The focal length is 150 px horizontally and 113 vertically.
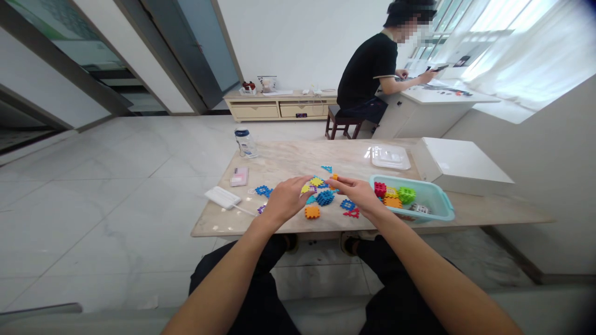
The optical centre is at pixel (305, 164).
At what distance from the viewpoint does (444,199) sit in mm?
490

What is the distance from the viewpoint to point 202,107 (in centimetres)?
221.9

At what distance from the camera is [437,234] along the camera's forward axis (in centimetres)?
94.0

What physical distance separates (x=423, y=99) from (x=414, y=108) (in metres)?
0.070

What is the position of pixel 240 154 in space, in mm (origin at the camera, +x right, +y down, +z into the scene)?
(-352, -71, 801)

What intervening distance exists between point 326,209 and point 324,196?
0.217 feet

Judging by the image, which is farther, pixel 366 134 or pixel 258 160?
pixel 366 134

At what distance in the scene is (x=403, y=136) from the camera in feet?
3.426

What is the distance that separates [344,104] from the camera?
1.287 m

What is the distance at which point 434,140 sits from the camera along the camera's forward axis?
0.768 m

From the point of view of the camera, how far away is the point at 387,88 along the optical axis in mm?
962

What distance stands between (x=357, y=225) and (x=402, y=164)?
0.507 meters

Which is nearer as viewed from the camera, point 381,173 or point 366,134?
point 381,173

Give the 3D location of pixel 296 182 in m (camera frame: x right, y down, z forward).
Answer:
(-0.022, 0.056, 0.352)

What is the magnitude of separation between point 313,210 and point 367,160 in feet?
1.606

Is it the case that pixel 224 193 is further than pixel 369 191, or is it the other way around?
pixel 224 193

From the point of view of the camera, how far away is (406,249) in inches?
10.91

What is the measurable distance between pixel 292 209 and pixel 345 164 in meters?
0.553

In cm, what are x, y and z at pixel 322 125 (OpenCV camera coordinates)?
(22.2, -69.4, 195.6)

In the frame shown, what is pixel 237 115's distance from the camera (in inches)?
75.70

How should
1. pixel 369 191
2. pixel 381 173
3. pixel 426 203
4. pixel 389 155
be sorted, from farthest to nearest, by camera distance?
pixel 389 155 > pixel 381 173 > pixel 426 203 > pixel 369 191

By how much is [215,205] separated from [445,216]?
2.626ft

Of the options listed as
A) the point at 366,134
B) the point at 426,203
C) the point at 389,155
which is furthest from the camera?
the point at 366,134
